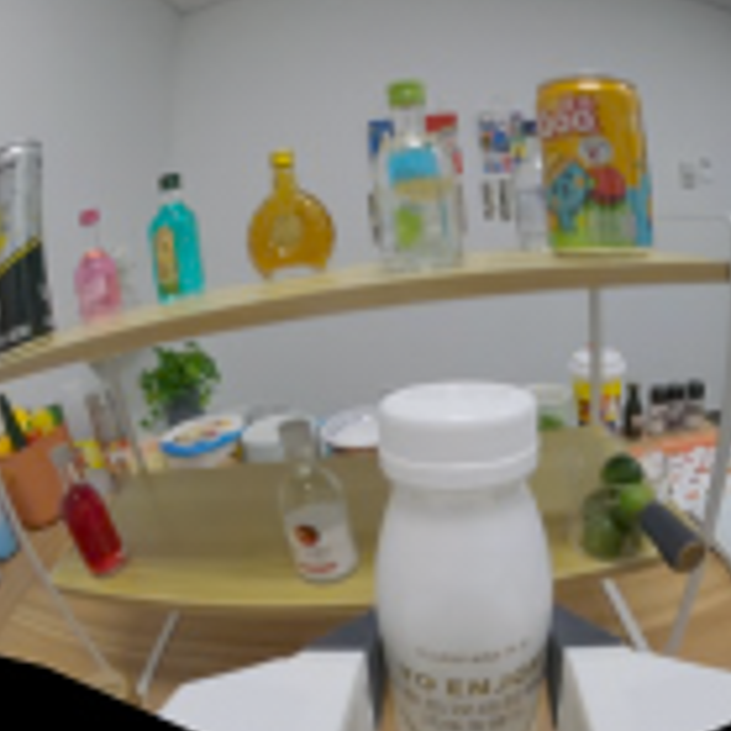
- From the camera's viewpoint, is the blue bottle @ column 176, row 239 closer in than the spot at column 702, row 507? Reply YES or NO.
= YES
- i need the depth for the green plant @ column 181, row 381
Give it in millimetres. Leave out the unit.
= 1434
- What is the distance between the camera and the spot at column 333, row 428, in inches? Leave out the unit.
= 27.4
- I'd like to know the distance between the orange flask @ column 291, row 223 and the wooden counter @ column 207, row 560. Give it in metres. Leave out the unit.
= 0.242
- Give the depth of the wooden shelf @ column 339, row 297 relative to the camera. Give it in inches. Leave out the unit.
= 7.4
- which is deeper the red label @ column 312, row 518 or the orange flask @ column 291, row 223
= orange flask
